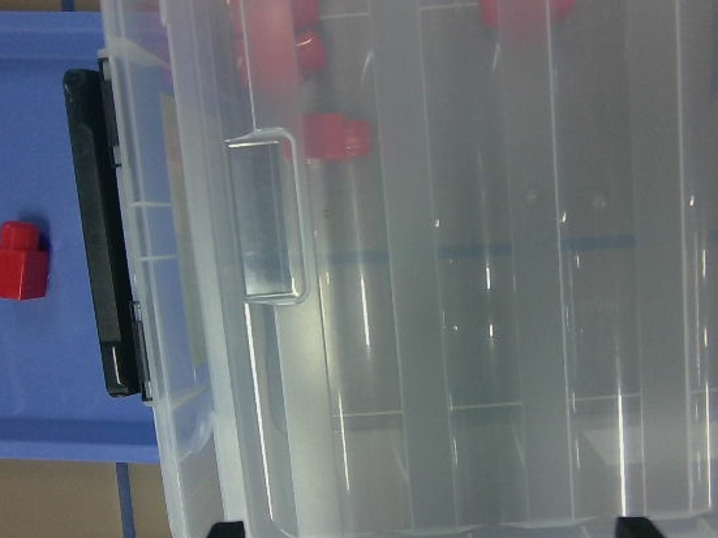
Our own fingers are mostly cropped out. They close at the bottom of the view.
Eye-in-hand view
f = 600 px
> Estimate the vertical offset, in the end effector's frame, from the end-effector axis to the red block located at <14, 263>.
Move 6.2 centimeters up.
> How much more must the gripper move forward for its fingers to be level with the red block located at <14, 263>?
About 29.7 centimeters.
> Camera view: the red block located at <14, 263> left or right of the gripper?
It's left for the red block located at <14, 263>.
